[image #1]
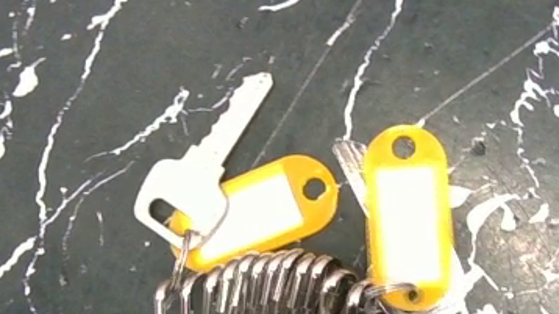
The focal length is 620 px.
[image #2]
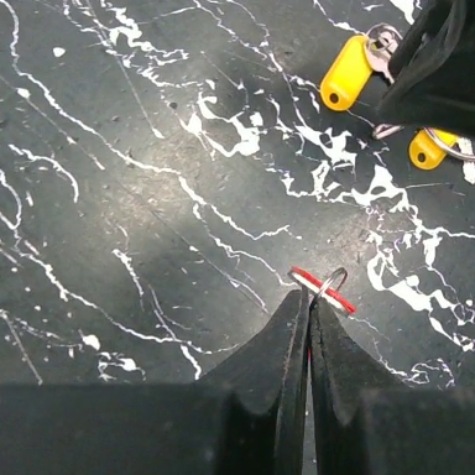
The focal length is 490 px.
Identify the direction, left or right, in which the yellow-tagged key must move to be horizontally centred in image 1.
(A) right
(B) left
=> (B)
